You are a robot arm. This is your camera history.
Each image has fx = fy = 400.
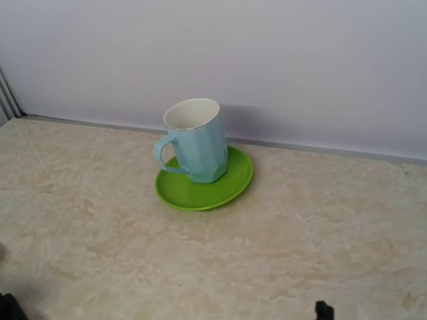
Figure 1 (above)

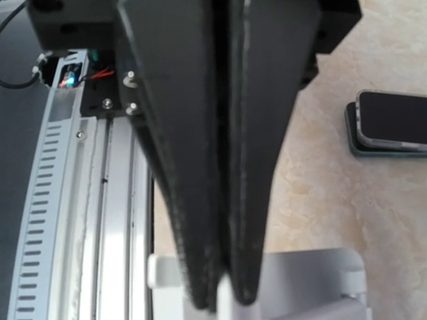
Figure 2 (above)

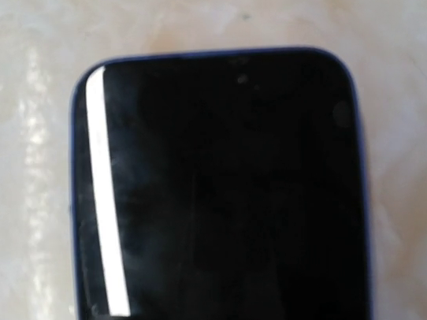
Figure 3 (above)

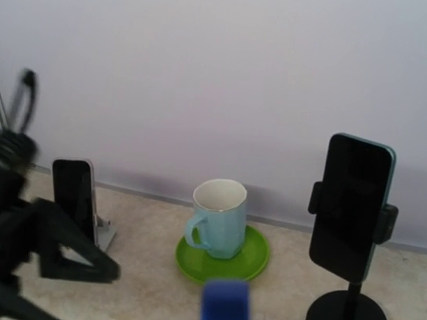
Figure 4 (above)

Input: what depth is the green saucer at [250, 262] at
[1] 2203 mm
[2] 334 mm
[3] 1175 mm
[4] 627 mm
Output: [4]
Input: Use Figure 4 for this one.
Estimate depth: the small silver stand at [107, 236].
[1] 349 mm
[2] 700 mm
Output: [2]
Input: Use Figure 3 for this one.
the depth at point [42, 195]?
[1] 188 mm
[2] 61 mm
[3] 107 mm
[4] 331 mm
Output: [3]
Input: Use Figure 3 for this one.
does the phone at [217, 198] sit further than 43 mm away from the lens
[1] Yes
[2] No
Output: [1]
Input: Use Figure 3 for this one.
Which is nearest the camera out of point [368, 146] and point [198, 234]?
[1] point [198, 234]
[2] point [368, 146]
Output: [1]
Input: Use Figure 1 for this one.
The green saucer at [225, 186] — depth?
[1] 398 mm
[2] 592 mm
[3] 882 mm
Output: [2]
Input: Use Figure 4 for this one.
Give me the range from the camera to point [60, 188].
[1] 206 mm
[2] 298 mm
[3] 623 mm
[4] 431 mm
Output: [3]
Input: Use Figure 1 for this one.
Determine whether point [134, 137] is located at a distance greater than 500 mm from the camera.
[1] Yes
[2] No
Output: [1]
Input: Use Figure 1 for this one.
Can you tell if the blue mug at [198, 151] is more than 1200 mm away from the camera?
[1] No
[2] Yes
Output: [1]
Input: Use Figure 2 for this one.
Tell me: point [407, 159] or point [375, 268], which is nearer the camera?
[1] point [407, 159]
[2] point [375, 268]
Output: [2]
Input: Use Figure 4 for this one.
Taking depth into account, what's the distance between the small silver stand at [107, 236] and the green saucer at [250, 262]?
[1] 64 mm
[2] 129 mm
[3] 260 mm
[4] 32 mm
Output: [3]
